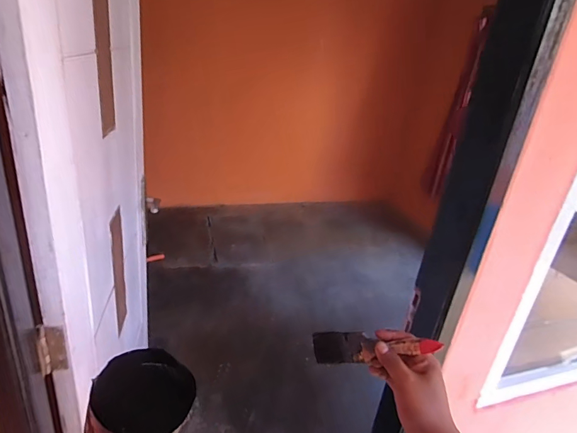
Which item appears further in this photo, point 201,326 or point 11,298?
point 201,326

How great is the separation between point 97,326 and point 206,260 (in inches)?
71.42

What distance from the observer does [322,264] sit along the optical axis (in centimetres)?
270.1

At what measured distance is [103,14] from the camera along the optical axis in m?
0.784

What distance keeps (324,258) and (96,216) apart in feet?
6.963

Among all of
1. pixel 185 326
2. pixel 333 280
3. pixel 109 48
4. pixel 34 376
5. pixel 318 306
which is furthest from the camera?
pixel 333 280

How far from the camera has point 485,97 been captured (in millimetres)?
650

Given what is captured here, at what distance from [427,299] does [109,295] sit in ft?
2.359

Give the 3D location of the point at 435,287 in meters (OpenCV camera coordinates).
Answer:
(0.303, 0.146, 0.793)

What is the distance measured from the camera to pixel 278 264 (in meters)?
2.644

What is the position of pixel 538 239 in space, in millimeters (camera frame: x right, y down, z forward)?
(507, 47, 781)

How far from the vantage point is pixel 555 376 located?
3.442ft

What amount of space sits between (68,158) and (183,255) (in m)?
2.072

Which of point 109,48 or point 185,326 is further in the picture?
point 185,326

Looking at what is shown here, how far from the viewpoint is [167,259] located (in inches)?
100.19

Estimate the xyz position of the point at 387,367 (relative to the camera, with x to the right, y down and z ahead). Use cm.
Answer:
(12.6, 19.2, 49.0)

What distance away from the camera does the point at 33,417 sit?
0.625 metres

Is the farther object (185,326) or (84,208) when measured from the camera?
(185,326)

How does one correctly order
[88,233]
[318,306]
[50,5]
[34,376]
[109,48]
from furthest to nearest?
[318,306] > [109,48] > [88,233] > [34,376] > [50,5]

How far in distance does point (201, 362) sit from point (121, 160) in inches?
48.57

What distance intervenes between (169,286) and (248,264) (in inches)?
23.63

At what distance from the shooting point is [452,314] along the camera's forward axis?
0.778 m

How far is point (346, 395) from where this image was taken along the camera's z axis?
1.606m
